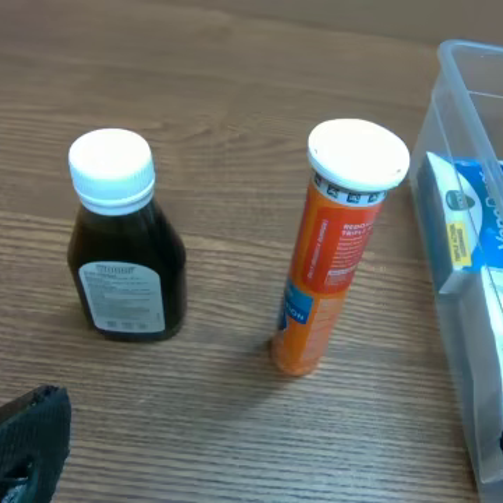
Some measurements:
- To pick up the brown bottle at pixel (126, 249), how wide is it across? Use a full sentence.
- The estimated width of the brown bottle at pixel (126, 249) is 1.7 inches.
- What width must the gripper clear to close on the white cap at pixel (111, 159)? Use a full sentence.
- Width-wise, the white cap at pixel (111, 159) comes in at 1.1 inches.
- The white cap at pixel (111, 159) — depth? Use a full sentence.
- In camera coordinates, the white cap at pixel (111, 159) has a depth of 6.5 inches.
